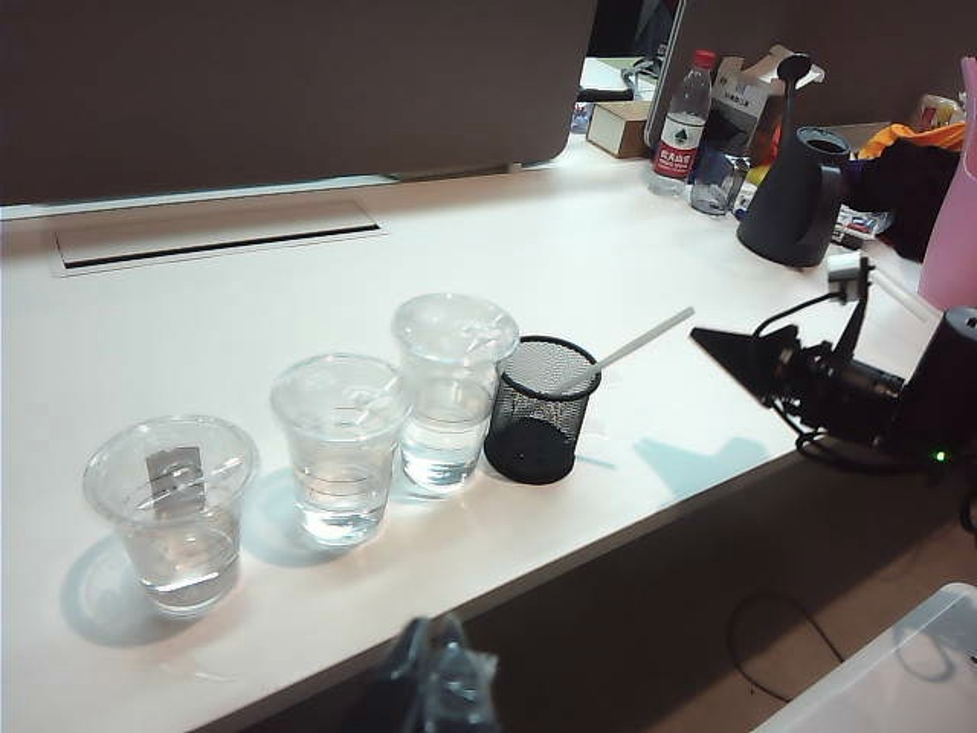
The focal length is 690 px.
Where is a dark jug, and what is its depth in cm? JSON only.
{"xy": [791, 214], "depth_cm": 102.8}
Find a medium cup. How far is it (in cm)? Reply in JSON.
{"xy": [171, 477], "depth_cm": 42.7}
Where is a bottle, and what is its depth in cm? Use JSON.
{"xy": [683, 125], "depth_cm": 116.6}
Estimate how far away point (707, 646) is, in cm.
136.7
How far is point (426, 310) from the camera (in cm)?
52.8
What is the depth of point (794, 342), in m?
0.527
